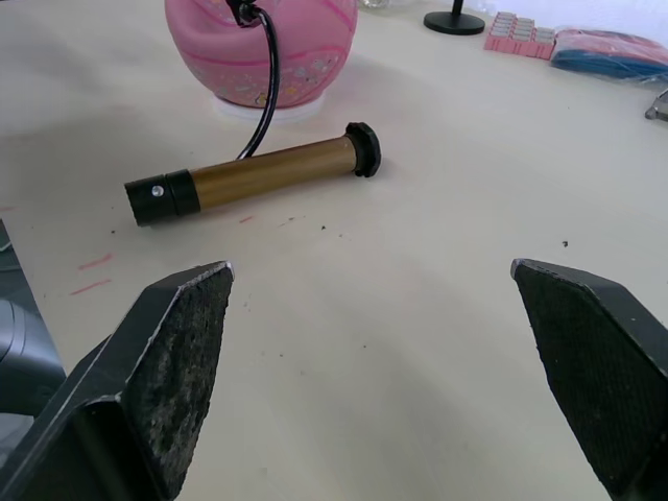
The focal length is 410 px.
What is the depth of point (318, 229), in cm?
28.6
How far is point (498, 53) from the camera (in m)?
0.574
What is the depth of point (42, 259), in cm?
25.8
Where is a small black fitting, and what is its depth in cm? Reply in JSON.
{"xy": [360, 135], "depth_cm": 31.3}
